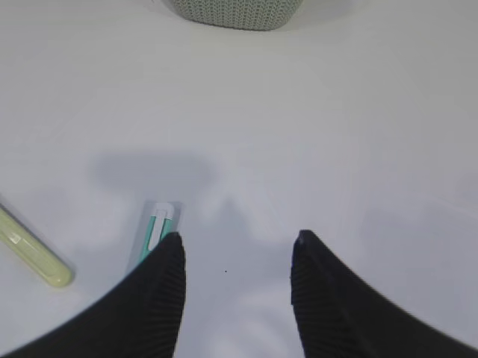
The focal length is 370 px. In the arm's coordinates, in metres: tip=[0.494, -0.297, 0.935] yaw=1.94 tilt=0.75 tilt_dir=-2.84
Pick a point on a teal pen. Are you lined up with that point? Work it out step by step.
Teal pen: pixel (157, 227)
Spot straight below the gripper: (219, 266)
Offset right in the image ≈ -0.046 m
Offset up in the image ≈ 0.026 m
Image right, in the arm's axes = (cos(yaw), sin(yaw)) = (cos(1.94), sin(1.94)) = (-0.361, 0.933)
Image up, in the arm's axes = (-sin(yaw), cos(yaw)) = (-0.933, -0.361)
Move = offset right × image right + offset up × image up = -0.046 × (-0.361, 0.933) + 0.026 × (-0.933, -0.361) = (-0.008, -0.052) m
Target = tip + move = (0.494, -0.297) + (-0.008, -0.052) = (0.486, -0.349) m
Distance to move = √((-0.008)² + (-0.052)²) = 0.053 m
Lined up (within 0.02 m)? 0.053 ≥ 0.02, so no
